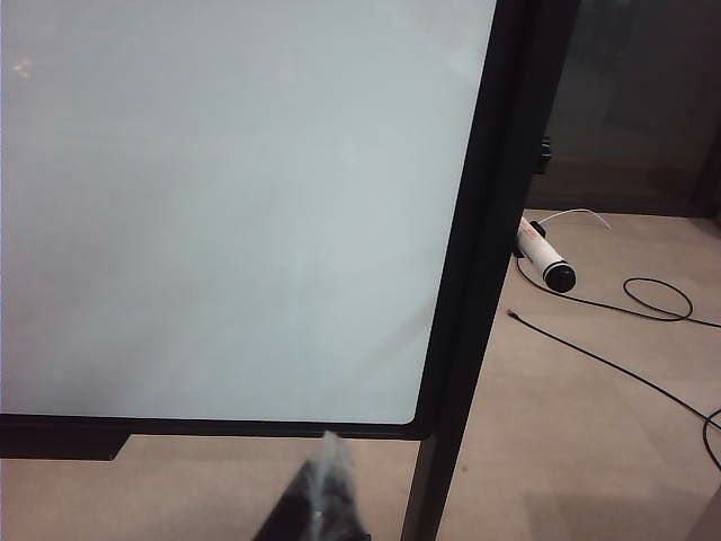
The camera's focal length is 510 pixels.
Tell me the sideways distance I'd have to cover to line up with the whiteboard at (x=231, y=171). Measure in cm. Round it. 7 centimeters left
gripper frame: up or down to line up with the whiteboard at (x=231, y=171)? Down
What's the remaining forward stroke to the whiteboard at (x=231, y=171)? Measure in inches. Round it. Approximately 8 inches
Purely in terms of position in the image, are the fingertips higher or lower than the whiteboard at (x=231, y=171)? Lower
